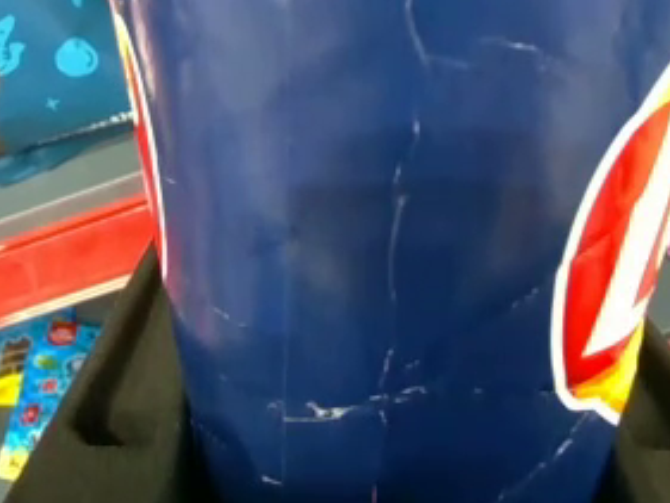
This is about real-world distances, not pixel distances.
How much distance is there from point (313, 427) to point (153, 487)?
1.4cm

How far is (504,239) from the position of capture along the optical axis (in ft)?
0.169

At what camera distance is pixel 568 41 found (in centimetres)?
4.4

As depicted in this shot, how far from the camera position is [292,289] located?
0.054 meters

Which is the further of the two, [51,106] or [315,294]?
[51,106]

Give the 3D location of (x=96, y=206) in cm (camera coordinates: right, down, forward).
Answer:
(-10.1, -1.9, 32.9)

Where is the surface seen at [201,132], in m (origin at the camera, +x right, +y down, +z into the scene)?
(-0.009, -0.008, 0.050)

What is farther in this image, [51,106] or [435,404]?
[51,106]

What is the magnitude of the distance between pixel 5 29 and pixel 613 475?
11.35 inches

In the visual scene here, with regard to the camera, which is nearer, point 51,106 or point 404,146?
point 404,146

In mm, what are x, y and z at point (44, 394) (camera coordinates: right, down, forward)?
(-265, 131, 703)

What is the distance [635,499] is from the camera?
0.208 feet

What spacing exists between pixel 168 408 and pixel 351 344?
2.3 centimetres

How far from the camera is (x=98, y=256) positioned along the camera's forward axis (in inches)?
13.43

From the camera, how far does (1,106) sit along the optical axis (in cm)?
30.2

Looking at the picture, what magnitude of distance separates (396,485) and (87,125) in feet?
0.948

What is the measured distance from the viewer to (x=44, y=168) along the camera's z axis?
1.108ft

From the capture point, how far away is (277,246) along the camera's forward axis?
5.2cm

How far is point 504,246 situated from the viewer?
5.2 centimetres
